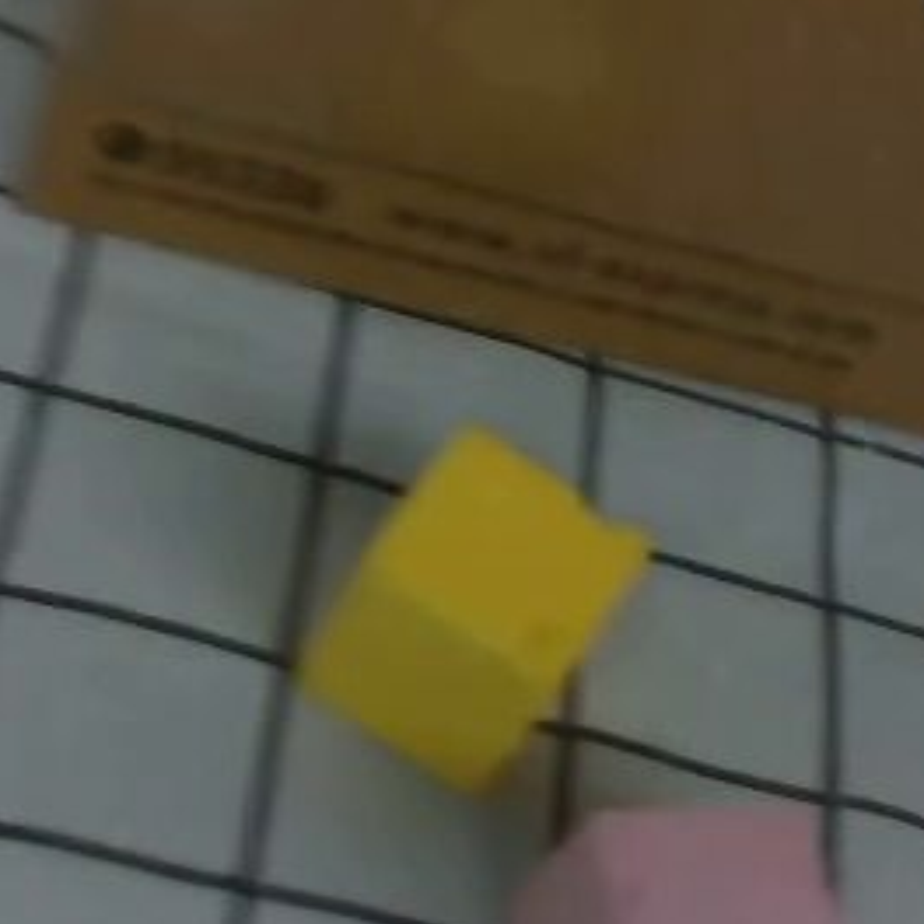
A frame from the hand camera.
How wide is the yellow cube located at (474,607) from the gripper's point of view? Answer in centimeters. Digits only.
Answer: 3.6
Longest visible extent of the yellow cube located at (474,607)? Answer in centimeters. Digits only.
Answer: 5.0
Distance of the yellow cube located at (474,607) from the lens? Answer in centimeters. Digits only.
Answer: 31.4
